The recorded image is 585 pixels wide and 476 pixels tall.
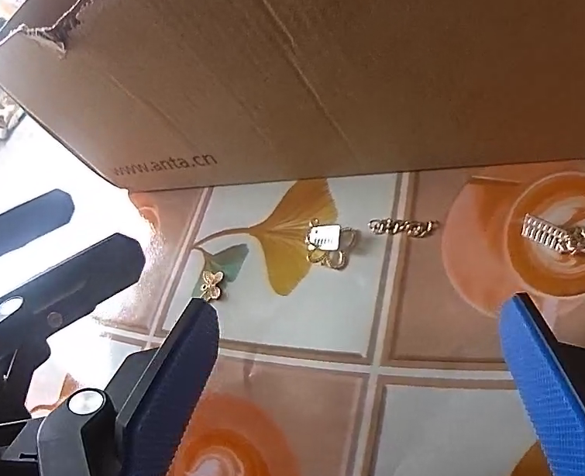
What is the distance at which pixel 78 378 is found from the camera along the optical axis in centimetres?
20.9

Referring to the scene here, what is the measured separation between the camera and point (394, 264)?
157mm

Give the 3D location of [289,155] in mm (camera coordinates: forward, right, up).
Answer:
(182, -1, 32)

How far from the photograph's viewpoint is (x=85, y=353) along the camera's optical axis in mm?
214

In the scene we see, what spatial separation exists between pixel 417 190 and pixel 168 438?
12.1 cm

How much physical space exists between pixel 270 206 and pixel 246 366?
0.068m

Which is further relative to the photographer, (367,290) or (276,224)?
(276,224)

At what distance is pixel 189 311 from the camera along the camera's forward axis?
114 millimetres

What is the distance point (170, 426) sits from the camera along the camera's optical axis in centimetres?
9.0

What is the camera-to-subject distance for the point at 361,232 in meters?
0.171

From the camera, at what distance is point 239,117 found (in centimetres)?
16.7

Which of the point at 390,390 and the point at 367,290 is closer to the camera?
the point at 390,390

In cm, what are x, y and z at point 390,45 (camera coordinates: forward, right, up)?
(11.8, 2.5, 5.1)

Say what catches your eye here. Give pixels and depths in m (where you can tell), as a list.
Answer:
- torn-rimmed cardboard box (427,26): 0.108 m
- gold clip (559,239): 0.126 m
- short gold chain (404,228)
- small butterfly charm (214,286): 0.193 m

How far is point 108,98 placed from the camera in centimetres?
17.7

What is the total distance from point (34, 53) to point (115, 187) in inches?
4.77

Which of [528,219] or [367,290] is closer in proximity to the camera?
[528,219]
